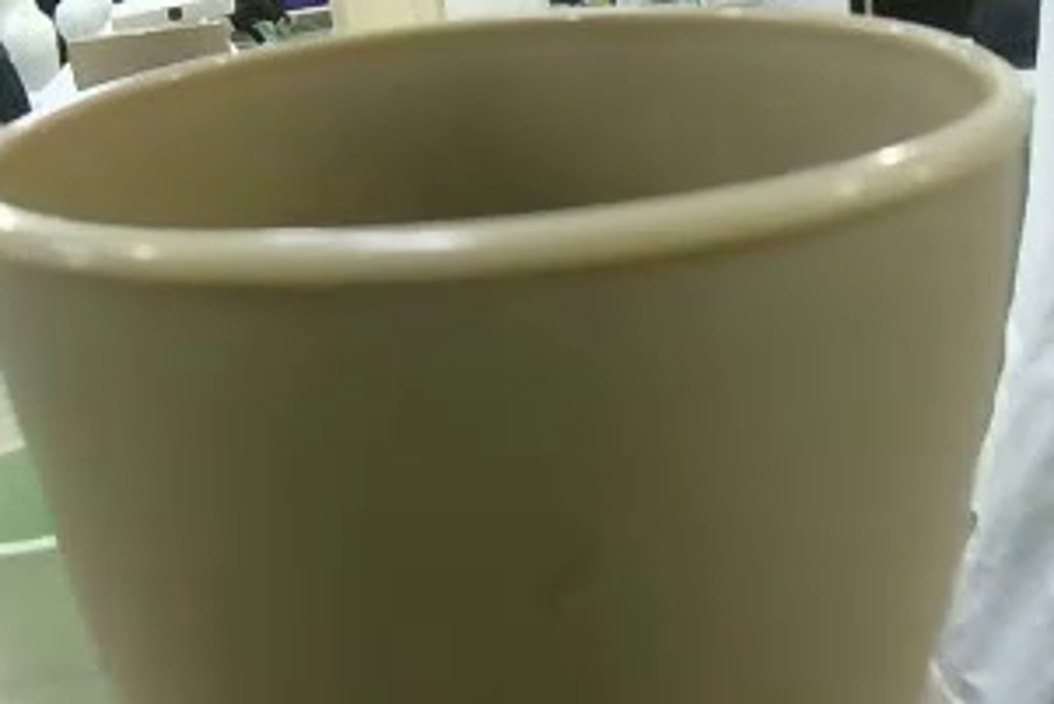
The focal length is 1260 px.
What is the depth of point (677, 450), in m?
0.059
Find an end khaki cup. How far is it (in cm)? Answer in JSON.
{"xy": [498, 390], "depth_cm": 5.7}
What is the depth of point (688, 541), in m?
0.062
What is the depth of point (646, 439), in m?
0.059
